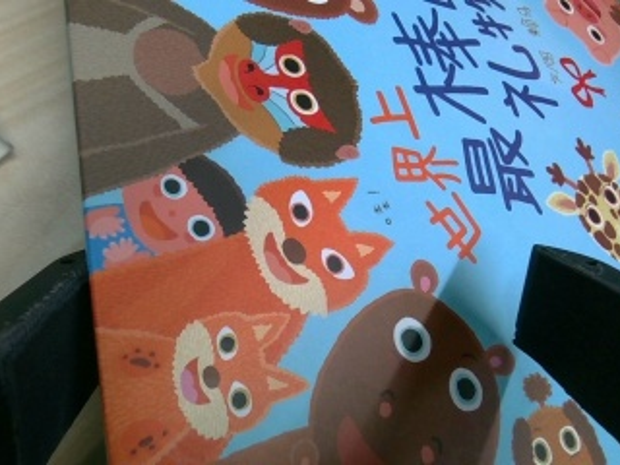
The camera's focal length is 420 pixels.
**Need to know if the point at (x=574, y=330) is further from the camera than the point at (x=512, y=270). Reply YES or NO.**
NO

**Given 100 millimeters, is the point at (x=603, y=278) nearer the camera than that? Reply YES or NO.**
YES

**Does the gap between the lens and the point at (x=471, y=28) exceed 70 millimeters? Reply YES or NO.**
YES

**Work out which of the point at (x=359, y=324) and the point at (x=572, y=128) is closer to the camera.**
point at (x=359, y=324)

**If I'm looking through this camera, how far away is the point at (x=217, y=338), in millimetres? Digits only.**
72

**Measure the straight-line distance from the point at (x=471, y=28) to the point at (x=359, y=324). [millimetres] Digits only.**
119

